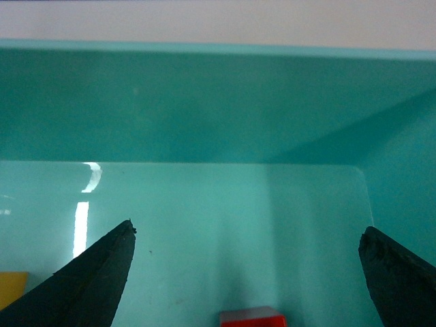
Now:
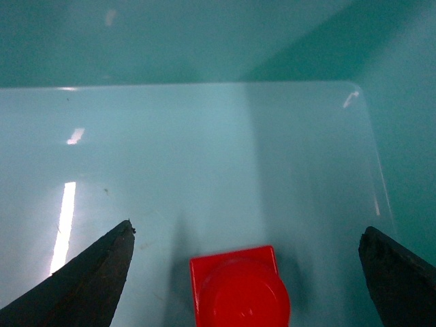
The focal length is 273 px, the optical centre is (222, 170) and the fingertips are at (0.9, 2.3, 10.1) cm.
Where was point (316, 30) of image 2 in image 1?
[327, 136]
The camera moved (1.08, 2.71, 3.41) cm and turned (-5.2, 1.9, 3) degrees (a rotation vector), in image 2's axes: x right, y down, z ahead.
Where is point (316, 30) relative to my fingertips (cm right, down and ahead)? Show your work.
Same point in image 1: (327, 136)
Lens distortion: small
Without the rotation = (327, 136) rotated by (5.2, -1.9, -3) degrees = (316, 106)
Disparity in y = 106 − 30 = 76 px
Pixels from centre = 106 − 170 = -64 px
Depth = (focal length × move down − pixels from centre × move ahead) / disparity = (273 × 2.71 − (-64) × 3.41) / 76 = (739.83 − (-218.24)) / 76 = 958.07 / 76 = 12.6 cm
Right of the camera ≈ 4.4 cm
Down from the camera ≈ -6.6 cm
Offset = (right, down, depth) − fingertips = (4.4, -6.6, 12.6) − (0.9, 2.3, 10.1) = (3.5, -8.9, 2.5) cm
Would the fingertips close on that exact spot? no
